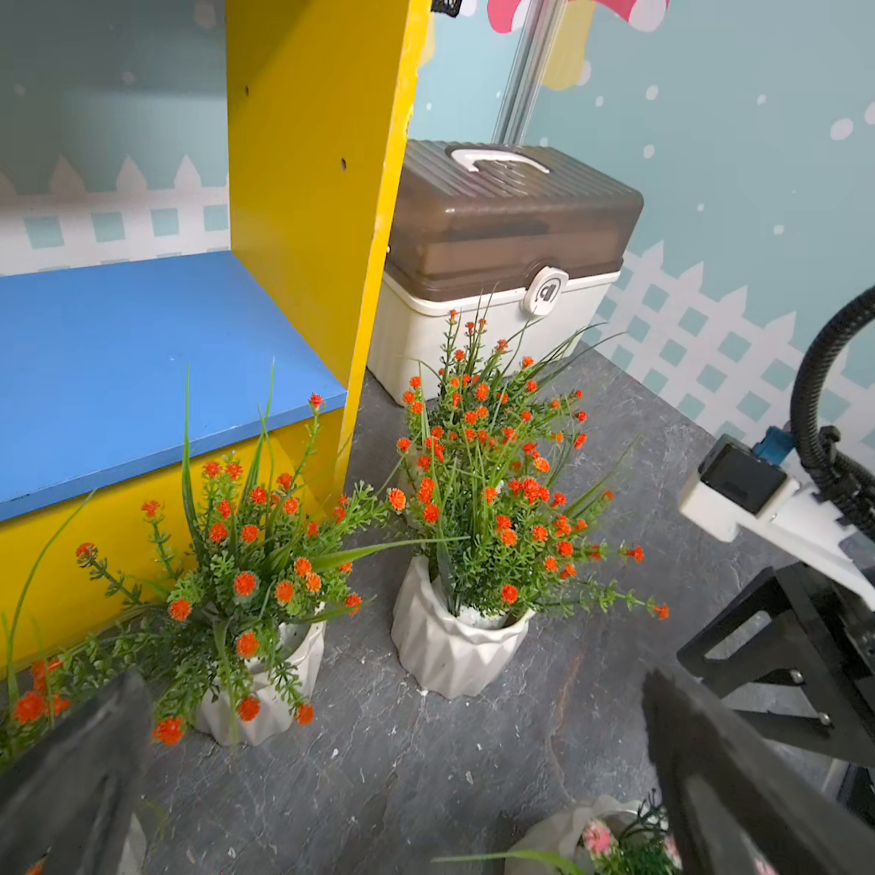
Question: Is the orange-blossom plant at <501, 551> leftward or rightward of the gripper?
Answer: right

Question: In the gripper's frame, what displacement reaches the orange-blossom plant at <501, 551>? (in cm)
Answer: 5.7 cm right; 8.6 cm down; 14.1 cm forward

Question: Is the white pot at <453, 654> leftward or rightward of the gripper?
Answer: right

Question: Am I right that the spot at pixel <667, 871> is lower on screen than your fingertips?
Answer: yes

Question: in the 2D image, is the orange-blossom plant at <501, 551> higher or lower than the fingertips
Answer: higher

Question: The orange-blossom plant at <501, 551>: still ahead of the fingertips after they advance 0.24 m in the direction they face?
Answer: no

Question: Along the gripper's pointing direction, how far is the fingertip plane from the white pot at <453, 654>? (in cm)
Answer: 15.4 cm

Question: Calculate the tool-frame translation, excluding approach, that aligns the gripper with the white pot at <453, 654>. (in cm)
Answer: 3.8 cm right; 17.5 cm down

